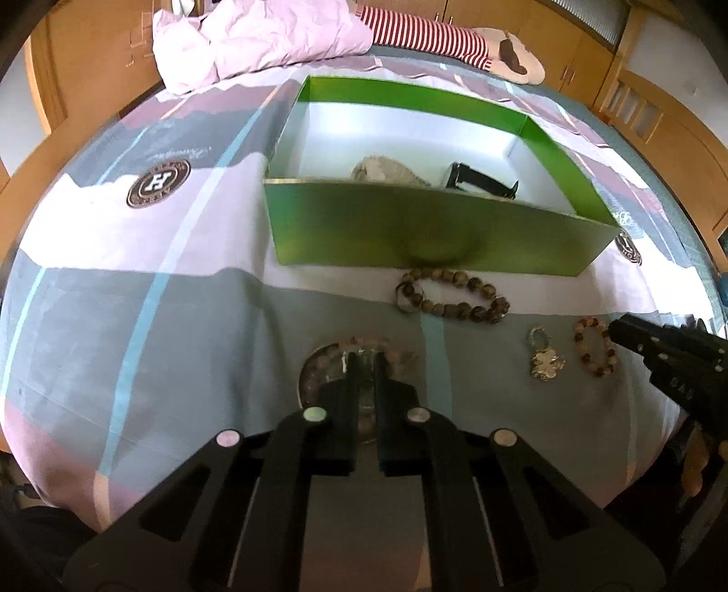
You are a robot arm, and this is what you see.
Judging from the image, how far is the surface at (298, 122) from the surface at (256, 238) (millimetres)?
112 mm

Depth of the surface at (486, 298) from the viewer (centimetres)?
19 cm

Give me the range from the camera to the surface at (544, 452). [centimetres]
13 cm

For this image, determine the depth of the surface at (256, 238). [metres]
0.19 m

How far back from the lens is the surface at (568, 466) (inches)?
5 in

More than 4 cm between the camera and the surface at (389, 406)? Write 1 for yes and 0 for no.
1

